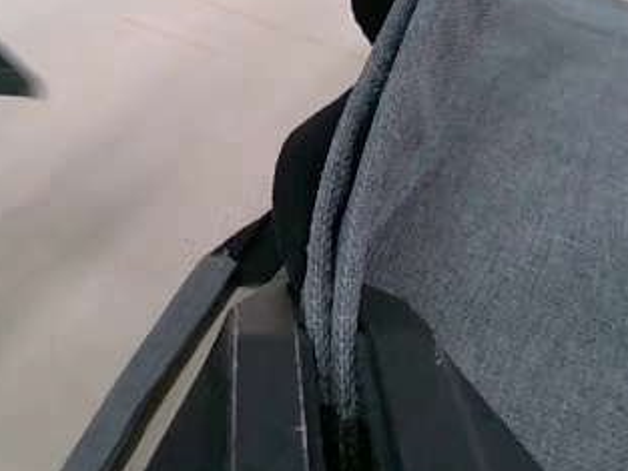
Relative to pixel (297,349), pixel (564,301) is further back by 4.0 centimetres.
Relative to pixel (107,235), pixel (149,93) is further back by 5.5 centimetres.
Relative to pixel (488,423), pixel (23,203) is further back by 25.5 centimetres.
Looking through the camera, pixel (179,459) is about 6.4 centimetres away.
